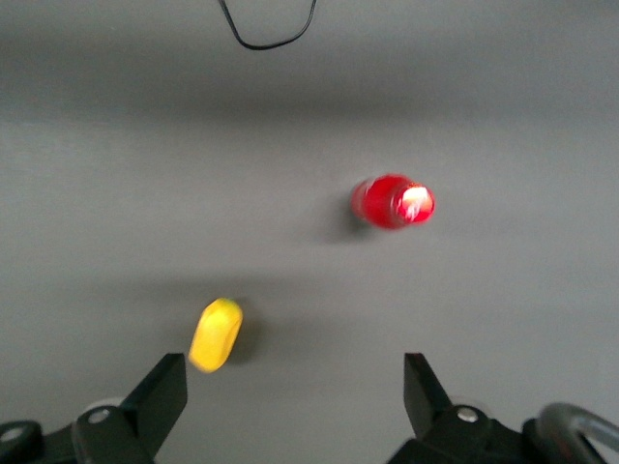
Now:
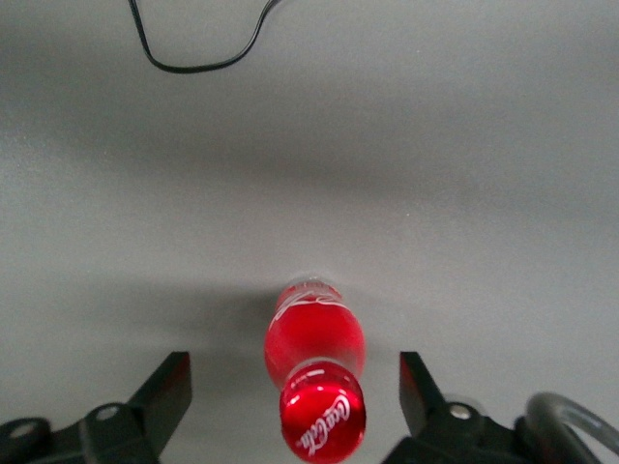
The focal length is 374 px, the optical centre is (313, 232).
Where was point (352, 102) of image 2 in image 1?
[383, 54]
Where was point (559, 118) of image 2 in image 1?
[532, 44]
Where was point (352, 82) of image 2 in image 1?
[382, 39]
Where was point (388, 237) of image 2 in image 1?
[418, 146]
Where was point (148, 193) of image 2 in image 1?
[253, 137]
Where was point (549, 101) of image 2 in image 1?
[524, 32]
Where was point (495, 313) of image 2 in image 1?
[497, 189]
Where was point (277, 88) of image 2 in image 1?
[330, 51]
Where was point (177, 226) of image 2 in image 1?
[276, 156]
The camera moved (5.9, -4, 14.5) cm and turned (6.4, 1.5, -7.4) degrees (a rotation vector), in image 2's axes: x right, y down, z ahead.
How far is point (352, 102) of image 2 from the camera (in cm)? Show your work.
In image 1: (383, 54)
Lens distortion: small
Without the rotation = (383, 54) rotated by (-6.4, -1.5, 7.4) degrees = (389, 113)
Shift in x = 389 - 352 = 37 px
Pixels from centre = 389 - 313 = 76 px
Depth = (focal length * move right - pixels from centre * move ahead) / shift = (374 * 5.9 - 76 * 14.5) / 37 = (2206.6 - 1102) / 37 = 1104.6 / 37 = 29.9 cm
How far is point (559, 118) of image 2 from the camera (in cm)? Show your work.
In image 1: (532, 44)
Lens distortion: small
Without the rotation = (532, 44) rotated by (-6.4, -1.5, 7.4) degrees = (528, 123)
Shift in x = 528 - 559 = -31 px
Pixels from centre = 528 - 313 = 215 px
Depth = (focal length * move right - pixels from centre * move ahead) / shift = (374 * 5.9 - 215 * 14.5) / (-31) = (2206.6 - 3117.5) / (-31) = -910.9 / (-31) = 29.4 cm
